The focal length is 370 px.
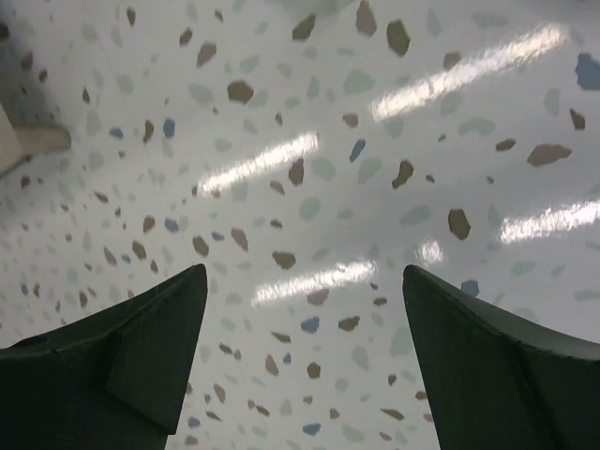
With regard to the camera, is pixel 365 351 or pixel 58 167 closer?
pixel 365 351

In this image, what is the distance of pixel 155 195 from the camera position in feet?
1.03

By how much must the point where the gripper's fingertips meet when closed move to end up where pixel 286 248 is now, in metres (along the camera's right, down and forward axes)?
(-0.015, -0.004, 0.133)

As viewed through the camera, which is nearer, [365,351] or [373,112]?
[373,112]

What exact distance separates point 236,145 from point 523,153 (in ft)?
0.62

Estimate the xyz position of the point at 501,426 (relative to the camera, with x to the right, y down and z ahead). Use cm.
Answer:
(4.0, 4.1, 7.6)

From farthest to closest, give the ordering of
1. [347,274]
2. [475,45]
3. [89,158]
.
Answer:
1. [89,158]
2. [347,274]
3. [475,45]

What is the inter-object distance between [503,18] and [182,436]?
0.45 m

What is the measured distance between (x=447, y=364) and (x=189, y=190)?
24.8 centimetres

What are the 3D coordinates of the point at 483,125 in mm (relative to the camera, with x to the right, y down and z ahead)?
(102, -62, 213)

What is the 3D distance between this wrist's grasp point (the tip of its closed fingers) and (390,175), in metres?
0.12

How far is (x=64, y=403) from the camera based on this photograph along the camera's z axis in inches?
2.48

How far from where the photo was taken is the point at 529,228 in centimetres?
21.9

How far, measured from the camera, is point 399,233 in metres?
0.25

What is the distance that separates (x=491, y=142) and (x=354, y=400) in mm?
218

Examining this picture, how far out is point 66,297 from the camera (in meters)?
0.40

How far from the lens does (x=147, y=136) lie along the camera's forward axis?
0.987 ft

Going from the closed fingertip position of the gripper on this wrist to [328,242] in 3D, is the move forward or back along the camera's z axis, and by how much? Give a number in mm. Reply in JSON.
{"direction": "forward", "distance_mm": 119}

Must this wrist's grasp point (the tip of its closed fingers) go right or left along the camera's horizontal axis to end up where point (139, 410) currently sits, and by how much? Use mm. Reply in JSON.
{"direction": "left", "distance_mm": 40}

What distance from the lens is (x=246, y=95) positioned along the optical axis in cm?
26.1

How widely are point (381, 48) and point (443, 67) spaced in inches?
1.55

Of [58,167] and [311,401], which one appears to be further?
[58,167]

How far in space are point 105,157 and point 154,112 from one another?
70 millimetres

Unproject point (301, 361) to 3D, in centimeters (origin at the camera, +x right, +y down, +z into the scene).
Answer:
(-0.5, 10.8, 30.5)

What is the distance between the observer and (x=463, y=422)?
9.4cm

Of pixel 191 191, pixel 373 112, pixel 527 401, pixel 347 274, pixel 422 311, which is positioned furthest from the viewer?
pixel 191 191

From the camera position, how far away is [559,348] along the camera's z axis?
0.07 m
